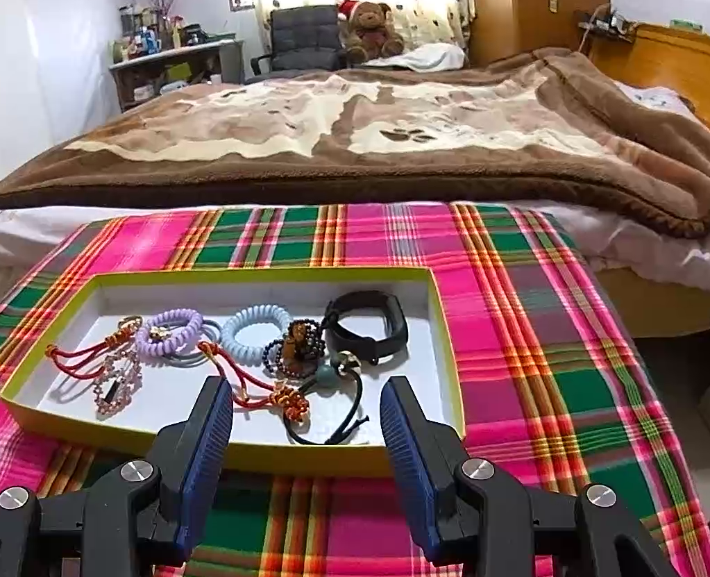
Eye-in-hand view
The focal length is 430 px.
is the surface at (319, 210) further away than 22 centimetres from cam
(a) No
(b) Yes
(b) Yes
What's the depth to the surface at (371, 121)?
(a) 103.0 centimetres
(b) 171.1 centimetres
(a) 103.0 centimetres
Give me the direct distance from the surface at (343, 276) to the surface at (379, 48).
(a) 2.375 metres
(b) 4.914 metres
(a) 2.375 metres
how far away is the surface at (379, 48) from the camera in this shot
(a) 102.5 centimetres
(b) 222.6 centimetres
(b) 222.6 centimetres
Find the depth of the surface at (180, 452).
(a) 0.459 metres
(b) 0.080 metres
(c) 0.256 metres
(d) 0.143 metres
(b) 0.080 metres
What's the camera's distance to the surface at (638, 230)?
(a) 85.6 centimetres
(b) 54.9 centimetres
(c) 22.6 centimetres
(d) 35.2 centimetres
(b) 54.9 centimetres
